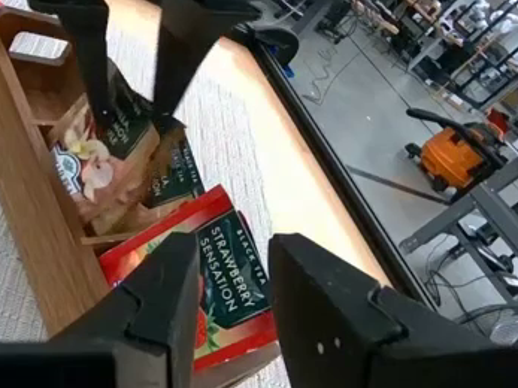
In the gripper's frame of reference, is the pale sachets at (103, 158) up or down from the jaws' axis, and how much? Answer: Go 30 millimeters down.
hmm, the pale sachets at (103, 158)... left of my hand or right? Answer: I'd say left.
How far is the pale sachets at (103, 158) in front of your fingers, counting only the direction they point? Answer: 134 millimeters.
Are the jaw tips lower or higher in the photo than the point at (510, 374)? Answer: In the photo, the jaw tips appear higher than the point at (510, 374).
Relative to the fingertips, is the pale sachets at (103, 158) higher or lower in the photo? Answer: In the photo, the pale sachets at (103, 158) appears higher than the fingertips.
